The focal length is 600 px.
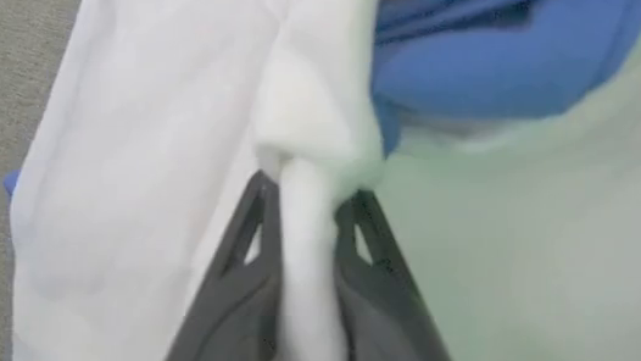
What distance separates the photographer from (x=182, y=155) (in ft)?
0.623

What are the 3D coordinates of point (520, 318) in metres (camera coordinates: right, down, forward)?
(0.051, 0.035, 0.161)

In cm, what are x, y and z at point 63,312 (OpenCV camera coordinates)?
(-8.3, 4.2, 19.7)

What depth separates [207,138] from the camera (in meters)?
0.190

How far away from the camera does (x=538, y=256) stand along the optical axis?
0.527 feet

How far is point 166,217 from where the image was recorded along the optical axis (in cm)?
18.7

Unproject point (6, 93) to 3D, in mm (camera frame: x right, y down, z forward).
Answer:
(-129, -35, 241)

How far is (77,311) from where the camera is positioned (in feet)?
0.640

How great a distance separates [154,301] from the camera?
0.609 feet

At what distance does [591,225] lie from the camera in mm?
161

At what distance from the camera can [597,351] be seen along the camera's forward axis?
163mm

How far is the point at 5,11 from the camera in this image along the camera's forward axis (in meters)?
0.254
